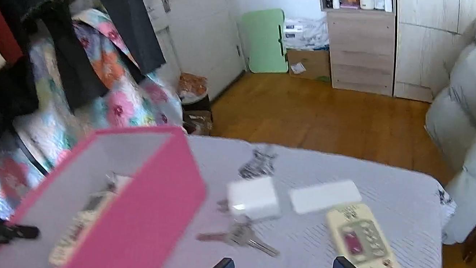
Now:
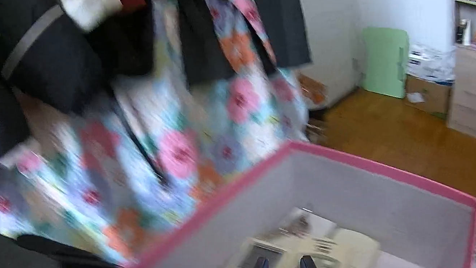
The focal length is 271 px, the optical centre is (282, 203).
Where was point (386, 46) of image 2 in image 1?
[265, 27]
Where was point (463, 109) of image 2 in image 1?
[344, 67]
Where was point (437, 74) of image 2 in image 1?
[314, 41]
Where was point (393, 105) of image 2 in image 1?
[279, 80]
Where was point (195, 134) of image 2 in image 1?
hidden
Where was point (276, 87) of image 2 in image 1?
[149, 91]
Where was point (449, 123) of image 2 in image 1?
[333, 84]
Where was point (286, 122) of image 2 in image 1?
[163, 119]
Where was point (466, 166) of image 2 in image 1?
[351, 119]
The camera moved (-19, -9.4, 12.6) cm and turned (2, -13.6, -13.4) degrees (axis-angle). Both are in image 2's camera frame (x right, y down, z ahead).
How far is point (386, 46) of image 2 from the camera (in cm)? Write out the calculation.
Same point in image 1: (265, 27)
Lens distortion: too large to triangulate
Depth ≈ 179.7 cm
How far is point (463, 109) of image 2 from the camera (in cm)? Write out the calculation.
Same point in image 1: (344, 67)
Lens distortion: too large to triangulate
Depth ≈ 144.7 cm
